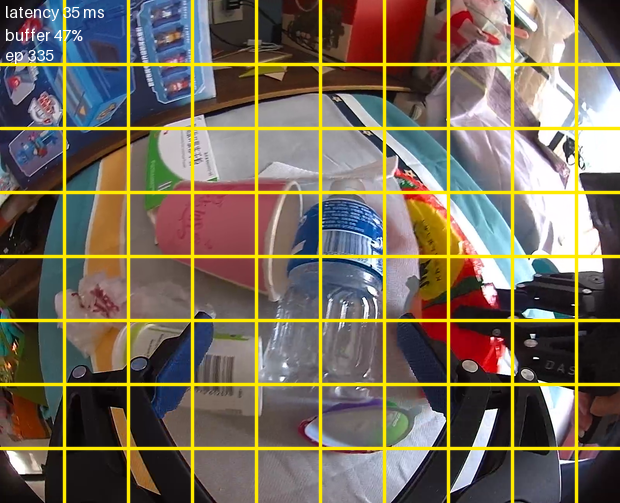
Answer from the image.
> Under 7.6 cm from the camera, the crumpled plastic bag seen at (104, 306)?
No
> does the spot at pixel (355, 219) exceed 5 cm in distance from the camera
Yes
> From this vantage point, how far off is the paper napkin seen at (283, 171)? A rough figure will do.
23 cm
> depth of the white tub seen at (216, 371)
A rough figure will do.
10 cm
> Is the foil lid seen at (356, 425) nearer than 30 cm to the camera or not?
Yes
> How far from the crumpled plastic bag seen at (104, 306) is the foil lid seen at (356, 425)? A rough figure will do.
20 cm
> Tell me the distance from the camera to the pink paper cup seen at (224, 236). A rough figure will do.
12 cm
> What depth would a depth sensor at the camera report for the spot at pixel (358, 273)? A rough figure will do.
12 cm
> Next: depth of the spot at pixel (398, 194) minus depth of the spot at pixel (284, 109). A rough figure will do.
-6 cm
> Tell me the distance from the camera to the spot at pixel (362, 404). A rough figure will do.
11 cm
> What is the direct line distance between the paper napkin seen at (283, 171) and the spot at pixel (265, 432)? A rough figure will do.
23 cm
